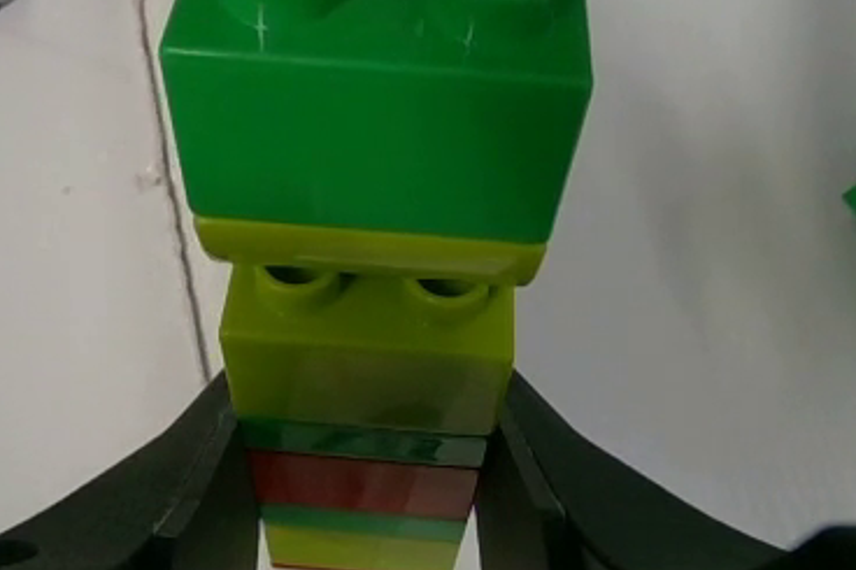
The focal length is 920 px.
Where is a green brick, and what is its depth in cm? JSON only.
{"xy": [375, 50], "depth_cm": 6.6}
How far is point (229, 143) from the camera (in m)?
0.073
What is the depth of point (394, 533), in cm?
14.4
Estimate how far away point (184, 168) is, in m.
0.076
